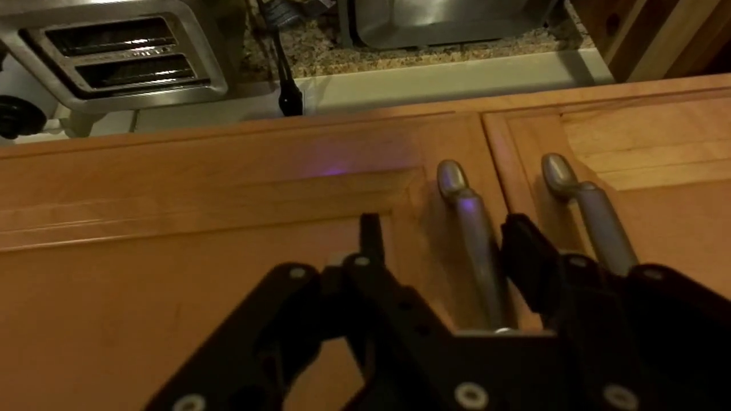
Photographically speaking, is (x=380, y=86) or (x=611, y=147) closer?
(x=611, y=147)

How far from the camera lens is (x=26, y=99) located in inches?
23.08

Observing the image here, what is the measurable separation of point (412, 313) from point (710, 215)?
0.194m

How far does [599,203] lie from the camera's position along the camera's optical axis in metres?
0.178

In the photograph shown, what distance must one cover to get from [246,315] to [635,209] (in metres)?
0.197

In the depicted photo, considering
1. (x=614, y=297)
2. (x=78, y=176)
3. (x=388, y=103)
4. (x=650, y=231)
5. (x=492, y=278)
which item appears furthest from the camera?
(x=388, y=103)

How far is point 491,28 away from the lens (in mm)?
606

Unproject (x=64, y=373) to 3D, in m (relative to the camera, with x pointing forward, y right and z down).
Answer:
(0.186, -0.135, 0.074)

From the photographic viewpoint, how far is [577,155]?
0.219m

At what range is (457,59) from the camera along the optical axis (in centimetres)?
70.5

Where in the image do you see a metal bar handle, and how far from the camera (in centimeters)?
[481, 248], 17.9 centimeters

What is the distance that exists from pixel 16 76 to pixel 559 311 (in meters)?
0.749

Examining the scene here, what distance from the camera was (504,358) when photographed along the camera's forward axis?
8.8 centimetres

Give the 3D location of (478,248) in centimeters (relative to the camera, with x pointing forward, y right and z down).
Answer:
(17.9, 4.7, 1.8)

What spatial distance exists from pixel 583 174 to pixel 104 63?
1.964ft

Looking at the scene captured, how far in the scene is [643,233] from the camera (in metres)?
0.202

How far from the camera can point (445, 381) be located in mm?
72

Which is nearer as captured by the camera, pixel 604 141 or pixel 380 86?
pixel 604 141
